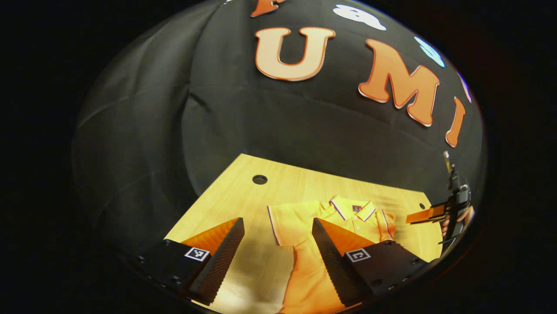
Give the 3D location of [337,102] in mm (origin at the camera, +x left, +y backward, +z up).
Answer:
(-207, -420, 231)

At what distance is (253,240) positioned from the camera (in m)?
0.284

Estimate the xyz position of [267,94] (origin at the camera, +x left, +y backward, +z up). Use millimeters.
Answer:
(42, -466, 276)

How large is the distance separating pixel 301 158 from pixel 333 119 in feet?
0.793

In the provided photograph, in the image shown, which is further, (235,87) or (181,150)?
(181,150)

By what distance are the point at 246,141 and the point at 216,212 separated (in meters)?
0.389

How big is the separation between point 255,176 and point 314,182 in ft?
0.766

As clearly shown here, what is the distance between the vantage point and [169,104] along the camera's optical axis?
0.422 m

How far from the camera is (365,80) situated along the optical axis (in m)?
0.334

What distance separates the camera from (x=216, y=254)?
2.70 inches

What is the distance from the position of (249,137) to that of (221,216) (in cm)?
40.0

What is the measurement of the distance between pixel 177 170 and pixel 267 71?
67.3cm

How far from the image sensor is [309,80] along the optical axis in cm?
39.5

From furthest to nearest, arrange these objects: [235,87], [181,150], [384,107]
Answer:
[181,150], [235,87], [384,107]

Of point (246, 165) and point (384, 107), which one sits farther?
point (246, 165)

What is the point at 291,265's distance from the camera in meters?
0.227

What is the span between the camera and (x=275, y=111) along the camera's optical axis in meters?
0.504

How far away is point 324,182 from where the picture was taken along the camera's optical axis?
1.803 ft

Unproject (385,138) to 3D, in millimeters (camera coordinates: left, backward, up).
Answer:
(-428, -436, 101)

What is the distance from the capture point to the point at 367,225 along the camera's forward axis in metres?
0.340

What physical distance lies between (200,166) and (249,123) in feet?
1.285

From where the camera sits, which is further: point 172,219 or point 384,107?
point 172,219

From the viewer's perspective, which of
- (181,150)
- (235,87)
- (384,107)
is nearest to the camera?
(384,107)
